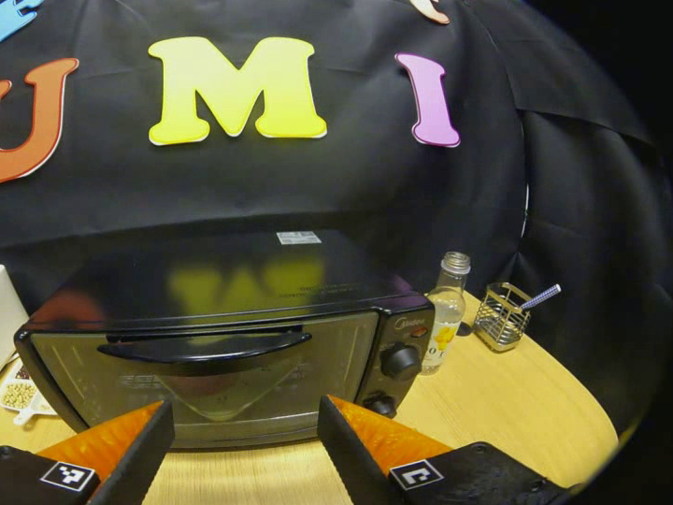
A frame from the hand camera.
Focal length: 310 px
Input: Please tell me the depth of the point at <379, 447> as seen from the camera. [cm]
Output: 9.1 cm
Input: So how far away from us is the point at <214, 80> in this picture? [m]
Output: 0.424 m
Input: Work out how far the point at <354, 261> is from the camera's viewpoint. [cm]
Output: 28.2 cm
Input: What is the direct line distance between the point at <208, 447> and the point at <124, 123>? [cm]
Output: 55.8 cm
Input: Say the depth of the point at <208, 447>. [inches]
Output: 8.7 in
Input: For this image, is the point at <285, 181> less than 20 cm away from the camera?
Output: nope
